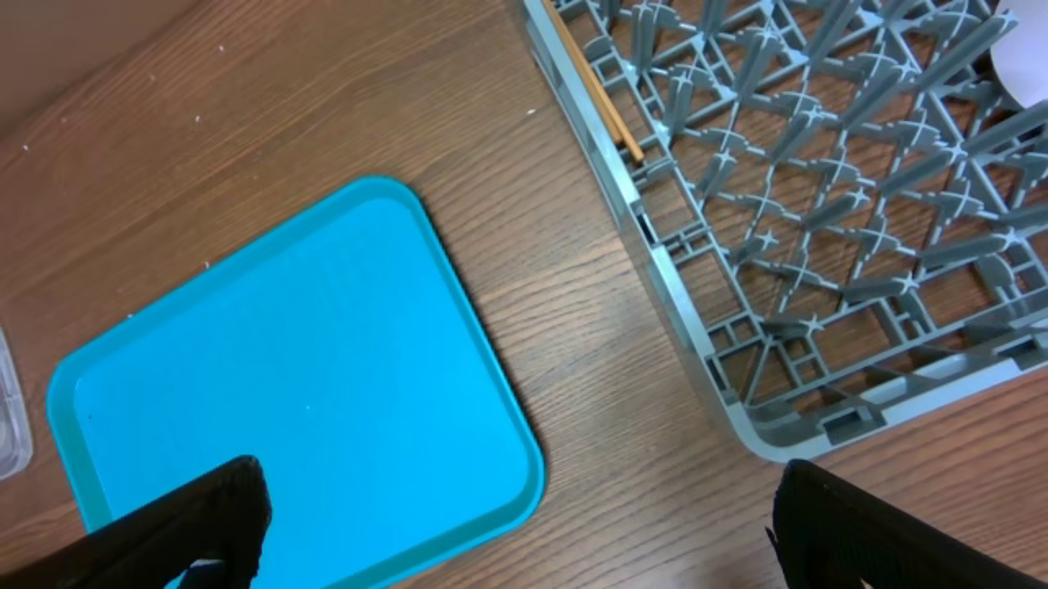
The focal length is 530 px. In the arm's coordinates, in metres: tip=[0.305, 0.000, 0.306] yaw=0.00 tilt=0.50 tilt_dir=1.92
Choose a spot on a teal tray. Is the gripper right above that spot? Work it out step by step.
Teal tray: at (311, 362)
Where the gripper would land: (599, 354)
Error right in the picture ≈ -0.243 m
Error up in the picture ≈ -0.011 m
Picture right, in the arm's axes = (cos(yaw), sin(yaw)) = (cos(0.00), sin(0.00)) = (1.000, 0.000)
Picture up, in the arm's axes = (-sin(yaw), cos(yaw)) = (0.000, 1.000)
Move = error right * picture right + error up * picture up = -0.243 * (1.000, 0.000) + (-0.011) * (0.000, 1.000) = (-0.243, -0.011) m
Goal = tip + move = (0.305, 0.000) + (-0.243, -0.011) = (0.062, -0.011) m
Length of the move = sqrt((-0.243)^2 + (-0.011)^2) = 0.243 m
Lined up (within 0.02 m)? 0.243 >= 0.02, so no
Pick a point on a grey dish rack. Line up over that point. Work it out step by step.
Grey dish rack: at (842, 270)
Where the gripper would land: (599, 354)
Error right in the picture ≈ 0.167 m
Error up in the picture ≈ 0.062 m
Picture right, in the arm's axes = (cos(yaw), sin(yaw)) = (cos(0.00), sin(0.00)) = (1.000, 0.000)
Picture up, in the arm's axes = (-sin(yaw), cos(yaw)) = (0.000, 1.000)
Move = error right * picture right + error up * picture up = 0.167 * (1.000, 0.000) + 0.062 * (0.000, 1.000) = (0.167, 0.062) m
Goal = tip + move = (0.305, 0.000) + (0.167, 0.062) = (0.472, 0.062) m
Length of the move = sqrt(0.167^2 + 0.062^2) = 0.178 m
Already lined up (within 0.02 m)? 0.178 >= 0.02, so no
